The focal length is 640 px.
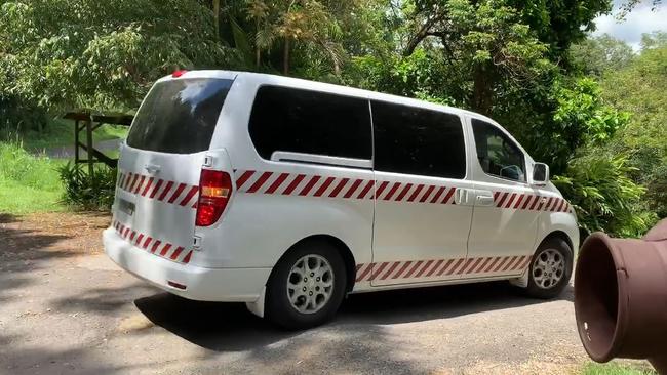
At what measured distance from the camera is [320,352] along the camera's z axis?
4.46m

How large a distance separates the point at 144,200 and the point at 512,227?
3.47 meters

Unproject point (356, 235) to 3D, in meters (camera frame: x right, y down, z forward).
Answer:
(0.18, 0.38, 5.09)

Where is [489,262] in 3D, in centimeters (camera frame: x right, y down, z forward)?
(150, 72, 609)

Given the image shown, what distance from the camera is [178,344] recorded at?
15.4ft

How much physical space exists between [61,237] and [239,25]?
4326 mm

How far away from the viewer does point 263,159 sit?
4.59 meters

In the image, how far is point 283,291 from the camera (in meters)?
4.74

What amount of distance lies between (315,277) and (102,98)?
6194 mm

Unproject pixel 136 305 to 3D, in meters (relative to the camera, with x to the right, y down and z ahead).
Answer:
(-1.73, 1.04, 5.58)

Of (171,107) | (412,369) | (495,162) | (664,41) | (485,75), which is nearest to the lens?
(412,369)

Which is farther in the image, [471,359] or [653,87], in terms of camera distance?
[653,87]

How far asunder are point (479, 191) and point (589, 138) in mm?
4937

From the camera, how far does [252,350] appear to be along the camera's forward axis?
4574 mm

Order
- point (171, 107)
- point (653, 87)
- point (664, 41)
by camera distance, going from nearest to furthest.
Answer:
point (171, 107), point (653, 87), point (664, 41)

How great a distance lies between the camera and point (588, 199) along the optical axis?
10.5m

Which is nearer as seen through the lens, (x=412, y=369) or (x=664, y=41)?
(x=412, y=369)

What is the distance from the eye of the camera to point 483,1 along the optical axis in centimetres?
966

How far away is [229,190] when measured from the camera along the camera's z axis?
173 inches

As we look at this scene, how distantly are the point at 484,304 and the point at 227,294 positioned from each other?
294 cm

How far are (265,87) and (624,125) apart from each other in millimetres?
7126

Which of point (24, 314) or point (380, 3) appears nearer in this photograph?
point (24, 314)

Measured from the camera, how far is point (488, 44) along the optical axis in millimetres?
9523
